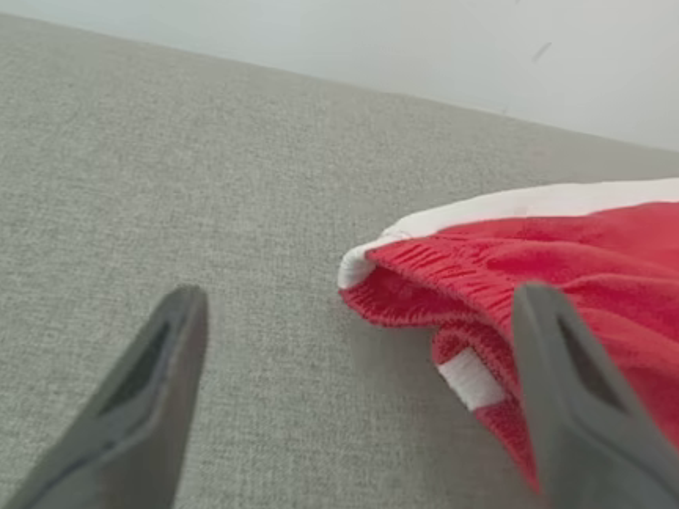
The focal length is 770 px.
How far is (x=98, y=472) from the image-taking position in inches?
2.99

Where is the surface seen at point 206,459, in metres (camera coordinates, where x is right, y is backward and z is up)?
(-0.035, -0.200, -0.054)

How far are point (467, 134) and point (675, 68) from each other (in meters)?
0.317

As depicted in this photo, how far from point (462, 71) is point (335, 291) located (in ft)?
1.309

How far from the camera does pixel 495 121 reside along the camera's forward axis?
0.424m

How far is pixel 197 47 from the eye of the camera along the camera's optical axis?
0.593 metres

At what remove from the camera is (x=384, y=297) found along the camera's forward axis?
0.247 meters

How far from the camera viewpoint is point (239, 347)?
9.12 inches

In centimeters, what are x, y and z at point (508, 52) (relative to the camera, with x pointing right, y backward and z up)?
(13.4, -60.7, 16.0)

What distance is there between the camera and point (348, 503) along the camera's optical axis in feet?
0.653

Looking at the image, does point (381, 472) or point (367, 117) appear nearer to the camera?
point (381, 472)

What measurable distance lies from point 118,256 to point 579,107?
48.6 cm

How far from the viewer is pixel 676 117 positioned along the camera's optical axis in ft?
2.114

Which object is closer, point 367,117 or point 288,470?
point 288,470

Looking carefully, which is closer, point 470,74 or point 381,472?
point 381,472

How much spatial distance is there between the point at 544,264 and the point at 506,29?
15.93 inches

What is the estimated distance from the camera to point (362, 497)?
0.202m

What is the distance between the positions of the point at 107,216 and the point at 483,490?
0.157 m

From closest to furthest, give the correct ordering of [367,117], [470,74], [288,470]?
1. [288,470]
2. [367,117]
3. [470,74]

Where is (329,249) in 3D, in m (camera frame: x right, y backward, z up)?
(-0.003, -0.280, 0.002)

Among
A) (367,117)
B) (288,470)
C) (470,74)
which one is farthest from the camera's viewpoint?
(470,74)

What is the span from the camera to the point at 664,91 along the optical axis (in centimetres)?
63.1

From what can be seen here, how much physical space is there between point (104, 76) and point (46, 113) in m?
0.050
